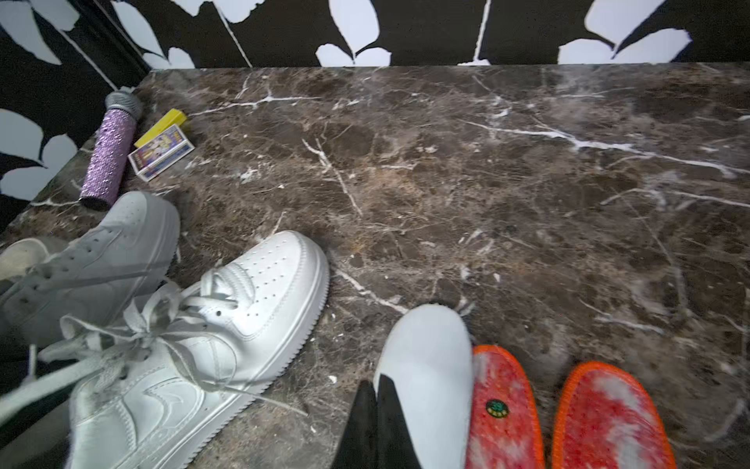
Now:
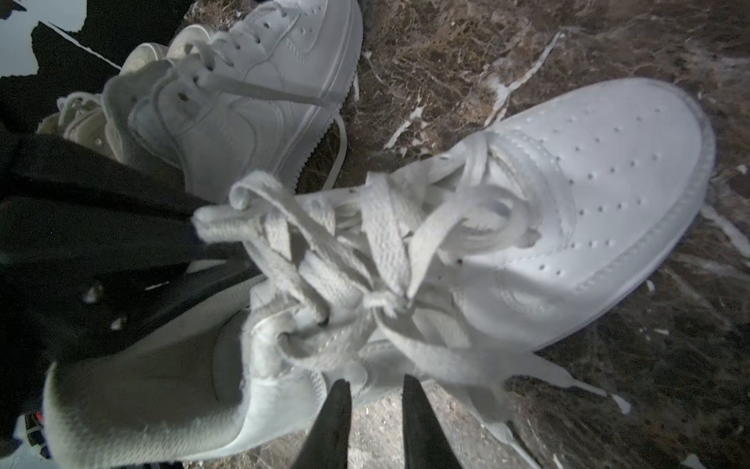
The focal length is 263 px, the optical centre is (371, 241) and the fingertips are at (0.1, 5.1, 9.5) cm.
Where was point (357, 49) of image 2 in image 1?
[176, 233]
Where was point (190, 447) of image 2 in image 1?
out of view
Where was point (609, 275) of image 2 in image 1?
[284, 308]
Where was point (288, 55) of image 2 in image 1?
[116, 252]
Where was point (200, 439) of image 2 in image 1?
out of view
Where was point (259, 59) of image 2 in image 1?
[91, 261]
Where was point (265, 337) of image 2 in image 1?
[84, 392]
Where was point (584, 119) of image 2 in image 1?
[259, 251]
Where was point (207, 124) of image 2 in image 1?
[45, 312]
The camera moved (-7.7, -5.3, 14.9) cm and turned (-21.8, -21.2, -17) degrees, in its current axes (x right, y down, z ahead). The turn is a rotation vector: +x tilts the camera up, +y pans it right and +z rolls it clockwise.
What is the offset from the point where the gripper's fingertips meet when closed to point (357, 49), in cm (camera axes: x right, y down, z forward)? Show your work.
Match in image 1: (176, 233)
Lens distortion: small
Without the rotation = (176, 233) rotated by (21.8, 21.2, 17) degrees = (309, 96)
Shift in x = 309 - 357 = -48 px
Pixels from centre = 309 - 371 = -62 px
Depth = (focal length * move right - pixels from centre * move ahead) / shift = (263 * (-7.7) - (-62) * 14.9) / (-48) = (-2025.1 - (-923.8)) / (-48) = -1101.3 / (-48) = 22.9 cm
Right of the camera ~ -1.2 cm
Down from the camera ~ -15.6 cm
From the fingertips = (right, down, depth) - fingertips = (-1.2, -15.6, 22.9) - (0.1, 5.1, 9.5) = (-1.3, -20.7, 13.4) cm
Between the fingers? no
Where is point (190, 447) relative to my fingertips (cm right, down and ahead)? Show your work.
Match in image 1: out of view, so can't triangulate
Depth ~ 10.6 cm
Right of the camera ~ -7.3 cm
Down from the camera ~ 7.8 cm
From the fingertips = (right, down, depth) - fingertips = (-7.3, 7.8, 10.6) - (0.1, 5.1, 9.5) = (-7.4, 2.7, 1.1) cm
Between the fingers? no
